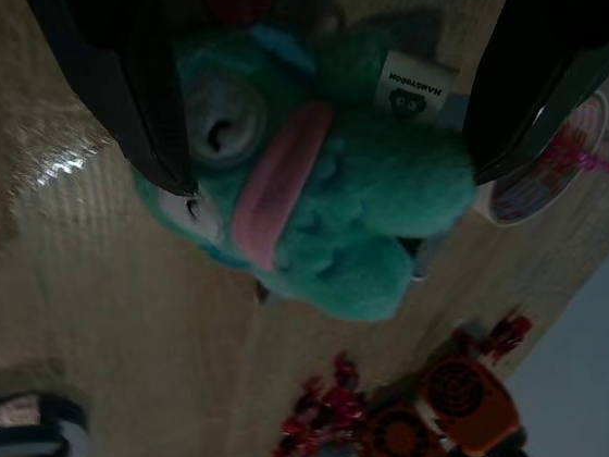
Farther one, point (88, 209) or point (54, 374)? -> Point (54, 374).
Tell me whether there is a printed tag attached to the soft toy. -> Yes, a pale printed tag is attached to the soft toy.
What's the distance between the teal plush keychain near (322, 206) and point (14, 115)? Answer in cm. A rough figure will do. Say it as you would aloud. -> Nine centimetres.
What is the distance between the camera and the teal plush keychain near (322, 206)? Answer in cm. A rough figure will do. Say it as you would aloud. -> Eleven centimetres.
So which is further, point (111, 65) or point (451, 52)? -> Point (451, 52).
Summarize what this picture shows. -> A dim view between dark gripper fingers shows a teal plush toy with big eyes and pink lips on a wood-like surface, with shiny red pieces, an orange object and a few other items around it.
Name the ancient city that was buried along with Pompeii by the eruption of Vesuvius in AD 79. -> Herculaneum
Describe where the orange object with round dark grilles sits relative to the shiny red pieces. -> The orange object is next to the shiny red pieces, which lie to its left and just above it.
